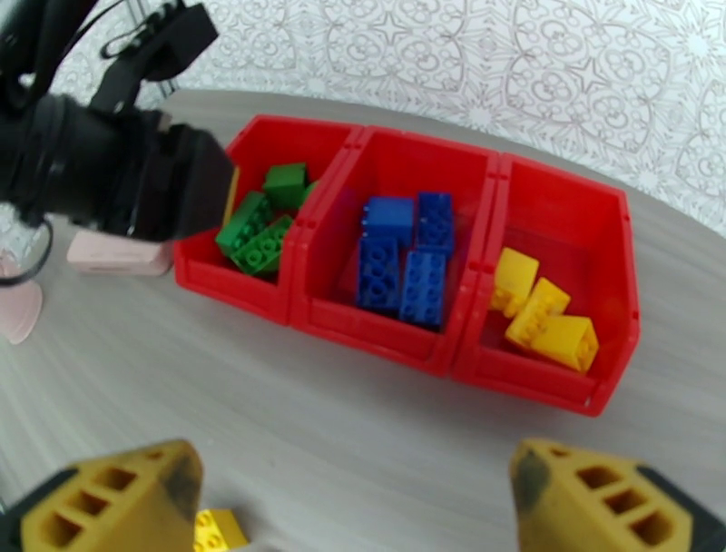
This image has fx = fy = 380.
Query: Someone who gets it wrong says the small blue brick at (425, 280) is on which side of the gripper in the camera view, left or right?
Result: left
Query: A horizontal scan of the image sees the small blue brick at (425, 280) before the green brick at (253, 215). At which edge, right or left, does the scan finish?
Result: left
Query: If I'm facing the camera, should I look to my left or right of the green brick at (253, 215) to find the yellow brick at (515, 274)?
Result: left
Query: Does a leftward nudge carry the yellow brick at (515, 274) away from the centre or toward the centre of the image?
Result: toward the centre
